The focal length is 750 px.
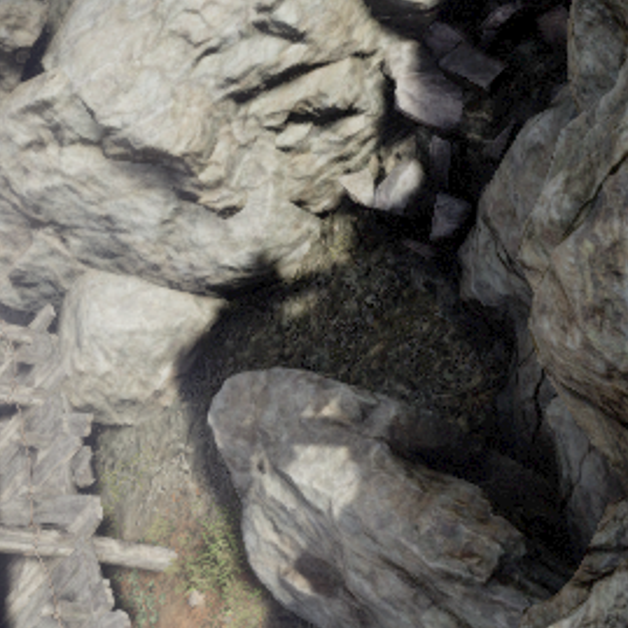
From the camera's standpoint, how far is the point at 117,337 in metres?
16.0

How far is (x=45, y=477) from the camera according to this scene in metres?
15.6

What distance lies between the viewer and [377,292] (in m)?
13.6

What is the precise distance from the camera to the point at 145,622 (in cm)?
1535

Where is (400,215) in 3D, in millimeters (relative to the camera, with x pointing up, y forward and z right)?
(1730, 12644, 1469)

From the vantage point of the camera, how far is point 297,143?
13.9 meters

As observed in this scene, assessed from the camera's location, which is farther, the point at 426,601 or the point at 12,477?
the point at 12,477

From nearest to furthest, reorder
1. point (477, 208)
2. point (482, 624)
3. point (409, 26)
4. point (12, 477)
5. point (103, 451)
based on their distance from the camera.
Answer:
point (482, 624) < point (477, 208) < point (409, 26) < point (12, 477) < point (103, 451)

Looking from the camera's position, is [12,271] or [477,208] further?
[12,271]

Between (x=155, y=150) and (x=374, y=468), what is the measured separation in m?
7.40

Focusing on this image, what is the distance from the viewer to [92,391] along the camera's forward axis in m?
16.9

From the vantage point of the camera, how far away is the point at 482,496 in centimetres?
845

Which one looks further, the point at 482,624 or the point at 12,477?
the point at 12,477

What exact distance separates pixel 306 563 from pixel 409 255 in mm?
5276

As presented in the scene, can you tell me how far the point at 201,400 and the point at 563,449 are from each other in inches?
361

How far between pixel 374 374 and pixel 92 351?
6.69 metres

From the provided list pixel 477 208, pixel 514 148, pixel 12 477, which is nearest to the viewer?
pixel 514 148

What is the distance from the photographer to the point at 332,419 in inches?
389

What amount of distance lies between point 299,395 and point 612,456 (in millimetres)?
5501

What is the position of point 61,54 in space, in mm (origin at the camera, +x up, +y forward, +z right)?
(5157, 14110, -4991)

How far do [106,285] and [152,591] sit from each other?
6.31 m

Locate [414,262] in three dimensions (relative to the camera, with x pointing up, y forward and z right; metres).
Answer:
(0.96, 12.94, 1.73)

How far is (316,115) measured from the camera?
13611 mm
